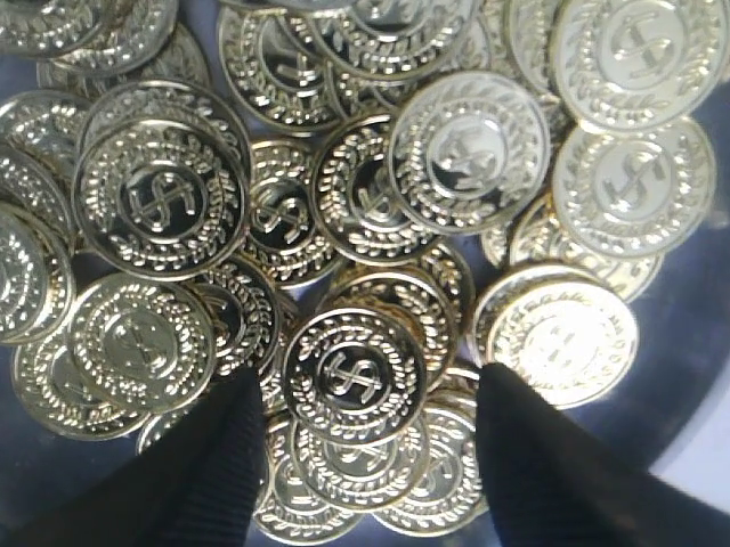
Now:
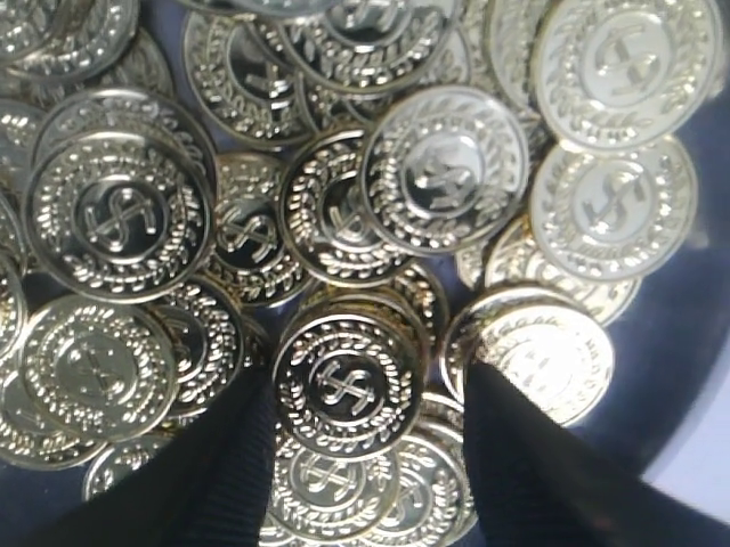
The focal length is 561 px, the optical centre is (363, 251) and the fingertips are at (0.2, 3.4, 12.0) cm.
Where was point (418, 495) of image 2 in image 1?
[447, 466]
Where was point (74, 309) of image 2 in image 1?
[119, 287]
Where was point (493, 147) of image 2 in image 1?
[515, 130]
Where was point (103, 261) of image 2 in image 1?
[146, 241]
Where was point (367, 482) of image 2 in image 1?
[399, 453]
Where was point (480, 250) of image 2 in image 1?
[505, 229]
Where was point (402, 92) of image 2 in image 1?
[426, 79]
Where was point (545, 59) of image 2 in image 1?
[563, 45]
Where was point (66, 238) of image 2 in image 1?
[112, 219]
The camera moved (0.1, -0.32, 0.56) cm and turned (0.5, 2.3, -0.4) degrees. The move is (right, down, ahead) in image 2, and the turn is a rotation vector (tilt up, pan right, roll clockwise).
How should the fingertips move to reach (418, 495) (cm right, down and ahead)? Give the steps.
Match in image 1: (447, 466)
Lens distortion: small
With the camera's turn undone = (447, 466) rotated by (-0.5, -2.3, 0.4) degrees = (423, 471)
Shift in y = 471 − 495 = -24 px
Pixels from centre = 471 − 251 = 220 px
Depth = (focal length × move down − pixels from centre × move ahead) / shift = (561 × (-0.32) − 220 × 0.56) / (-24) = (-179.52 − 123.2) / (-24) = -302.72 / (-24) = 12.6 cm
Right of the camera = (x − centre x) × depth / focal length = (418 − 363) × 12.6 / 561 = 1.2 cm
Down from the camera = (y − centre y) × depth / focal length = (495 − 251) × 12.6 / 561 = 5.5 cm
Offset = (right, down, depth) − fingertips = (1.2, 5.5, 12.6) − (0.2, 3.4, 12.0) = (1.0, 2.1, 0.6) cm
Would closing now pinch that exact spot? no
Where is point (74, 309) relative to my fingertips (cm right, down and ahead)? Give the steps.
Match in image 1: (119, 287)
Lens distortion: small
With the camera's turn undone = (119, 287) rotated by (-0.5, -2.3, 0.4) degrees = (91, 291)
Shift in y = 291 − 309 = -18 px
Pixels from centre = 291 − 251 = 40 px
Depth = (focal length × move down − pixels from centre × move ahead) / shift = (561 × (-0.32) − 40 × 0.56) / (-18) = (-179.52 − 22.4) / (-18) = -201.92 / (-18) = 11.2 cm
Right of the camera = (x − centre x) × depth / focal length = (74 − 363) × 11.2 / 561 = -5.8 cm
Down from the camera = (y − centre y) × depth / focal length = (309 − 251) × 11.2 / 561 = 1.2 cm
Offset = (right, down, depth) − fingertips = (-5.8, 1.2, 11.2) − (0.2, 3.4, 12.0) = (-6.0, -2.2, -0.8) cm
Would closing now pinch that exact spot? no
